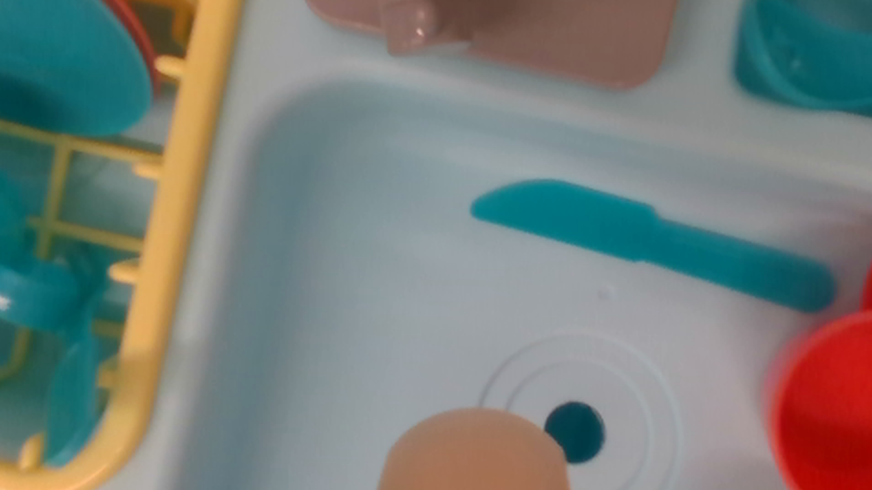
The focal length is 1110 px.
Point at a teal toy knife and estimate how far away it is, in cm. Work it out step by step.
Location: (651, 238)
Endpoints: (491, 191), (834, 289)
Size in pixels = sqrt((834 - 491)^2 + (289 - 191)^2) = 357 px
True size ≈ 10.2 cm
Depth = focal length * true size / size in pixels = 1110 * 10.2 / 357 = 31.7 cm
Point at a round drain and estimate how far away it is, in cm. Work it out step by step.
Location: (574, 432)
Endpoints: (530, 344), (662, 489)
Size in pixels = sqrt((662 - 530)^2 + (489 - 344)^2) = 196 px
True size ≈ 5.6 cm
Depth = focal length * true size / size in pixels = 1110 * 5.6 / 196 = 31.7 cm
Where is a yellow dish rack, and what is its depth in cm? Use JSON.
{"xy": [214, 50], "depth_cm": 26.1}
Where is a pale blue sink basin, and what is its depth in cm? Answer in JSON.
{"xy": [351, 324], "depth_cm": 32.9}
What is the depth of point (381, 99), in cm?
29.0
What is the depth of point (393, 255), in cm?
32.9
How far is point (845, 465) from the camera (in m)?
0.320
